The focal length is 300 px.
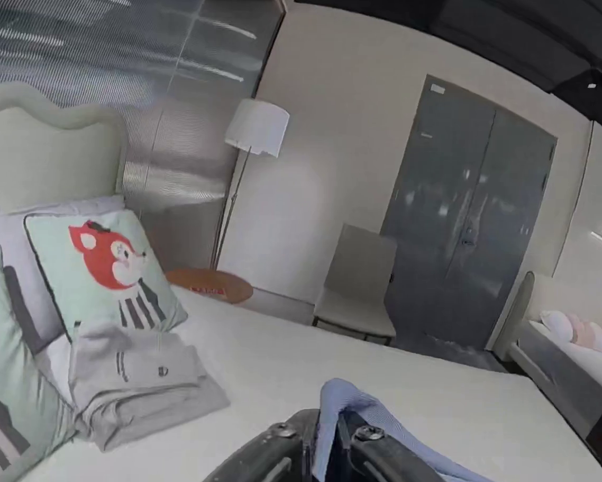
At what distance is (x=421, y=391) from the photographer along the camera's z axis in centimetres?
78.7

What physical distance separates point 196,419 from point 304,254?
2.132 meters

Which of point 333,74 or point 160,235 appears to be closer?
point 160,235

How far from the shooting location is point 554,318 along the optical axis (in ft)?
6.424

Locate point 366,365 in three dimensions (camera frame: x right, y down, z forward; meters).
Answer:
(0.207, 0.396, 0.883)

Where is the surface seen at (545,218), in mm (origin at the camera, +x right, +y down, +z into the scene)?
(2315, -314, 2256)

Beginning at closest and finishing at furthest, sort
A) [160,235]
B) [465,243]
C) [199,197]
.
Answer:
1. [160,235]
2. [199,197]
3. [465,243]

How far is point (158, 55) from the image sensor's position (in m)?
1.168

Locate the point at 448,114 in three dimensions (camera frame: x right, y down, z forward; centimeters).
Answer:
(123.6, -115.1, 229.1)

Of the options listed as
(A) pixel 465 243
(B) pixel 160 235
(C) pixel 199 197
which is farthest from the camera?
(A) pixel 465 243

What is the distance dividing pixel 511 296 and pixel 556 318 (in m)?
0.532

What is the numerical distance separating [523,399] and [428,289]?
69.29 inches

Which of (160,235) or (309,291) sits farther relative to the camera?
(309,291)

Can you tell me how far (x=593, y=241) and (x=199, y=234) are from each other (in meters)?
3.804

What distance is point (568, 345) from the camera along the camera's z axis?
1.701m

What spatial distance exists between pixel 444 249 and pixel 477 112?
51.65 inches

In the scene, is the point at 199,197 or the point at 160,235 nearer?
the point at 160,235

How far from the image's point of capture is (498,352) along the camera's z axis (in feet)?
7.804

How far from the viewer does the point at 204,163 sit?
6.658ft

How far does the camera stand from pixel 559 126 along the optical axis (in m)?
2.103

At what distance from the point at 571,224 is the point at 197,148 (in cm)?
337.4

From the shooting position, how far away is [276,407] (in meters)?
0.610

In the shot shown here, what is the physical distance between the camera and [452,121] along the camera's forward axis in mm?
2294
